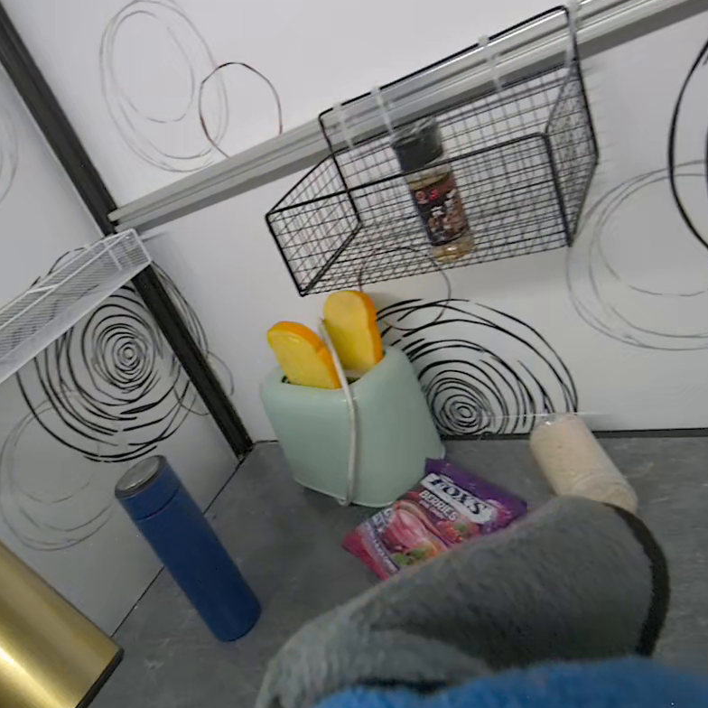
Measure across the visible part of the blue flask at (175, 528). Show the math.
Actual size ≈ 22.7 cm
Edges: (132, 466), (247, 631)
Apparent size = sqrt((247 - 132)^2 + (631 - 466)^2) = 201 px
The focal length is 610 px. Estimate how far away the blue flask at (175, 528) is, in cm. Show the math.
Distance from the camera = focal length * actual size / apparent size = 610 * 22.7 / 201 = 68.9 cm
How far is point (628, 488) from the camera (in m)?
0.578
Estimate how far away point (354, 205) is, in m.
0.672
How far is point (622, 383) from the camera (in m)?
0.703
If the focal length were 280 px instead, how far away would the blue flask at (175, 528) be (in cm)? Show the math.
Distance from the camera = focal length * actual size / apparent size = 280 * 22.7 / 201 = 31.6 cm
